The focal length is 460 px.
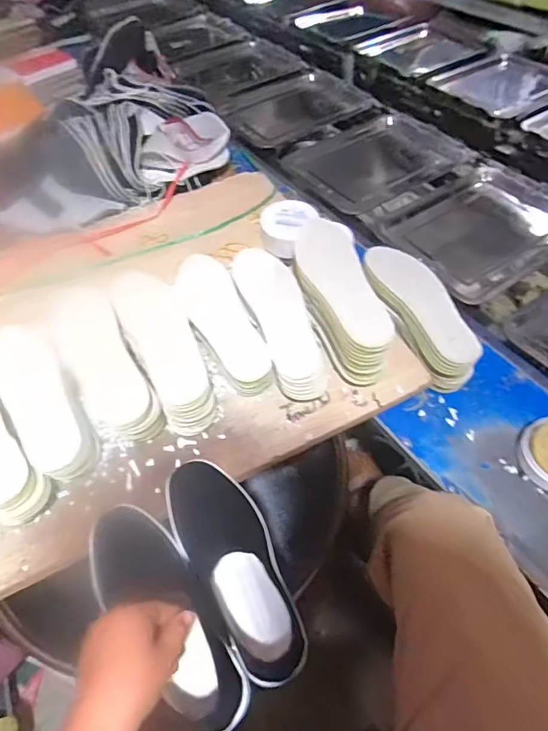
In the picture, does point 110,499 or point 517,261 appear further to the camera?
point 517,261

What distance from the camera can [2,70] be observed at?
4.013ft

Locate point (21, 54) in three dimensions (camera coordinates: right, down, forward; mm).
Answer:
(-681, -841, 1254)

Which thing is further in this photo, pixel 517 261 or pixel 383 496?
pixel 517 261

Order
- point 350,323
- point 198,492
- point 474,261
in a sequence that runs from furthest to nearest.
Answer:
point 474,261 > point 350,323 > point 198,492

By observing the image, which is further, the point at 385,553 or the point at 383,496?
the point at 383,496

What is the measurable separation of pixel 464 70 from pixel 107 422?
1433mm

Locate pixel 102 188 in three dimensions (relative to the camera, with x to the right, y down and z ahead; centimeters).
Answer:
(-33.4, -34.4, 90.4)

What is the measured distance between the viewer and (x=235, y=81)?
1495 millimetres

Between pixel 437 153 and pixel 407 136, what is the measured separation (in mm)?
105

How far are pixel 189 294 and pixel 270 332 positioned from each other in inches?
5.59

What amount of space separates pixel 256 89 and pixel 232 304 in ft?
3.58

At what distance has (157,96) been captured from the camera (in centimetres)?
105.7

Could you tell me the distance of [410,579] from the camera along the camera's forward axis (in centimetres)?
51.8

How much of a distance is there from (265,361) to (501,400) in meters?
0.39

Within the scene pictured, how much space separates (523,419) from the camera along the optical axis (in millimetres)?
717

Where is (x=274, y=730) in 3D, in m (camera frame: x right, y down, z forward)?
(0.002, 0.756, 0.961)

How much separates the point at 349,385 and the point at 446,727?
0.40 meters

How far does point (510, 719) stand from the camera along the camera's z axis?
0.44 metres

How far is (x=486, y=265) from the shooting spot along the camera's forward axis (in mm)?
1245

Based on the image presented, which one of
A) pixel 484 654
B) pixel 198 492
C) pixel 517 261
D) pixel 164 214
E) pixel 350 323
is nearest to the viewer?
pixel 484 654

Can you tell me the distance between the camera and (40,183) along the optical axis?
0.89m

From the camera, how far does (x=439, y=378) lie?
0.70 metres
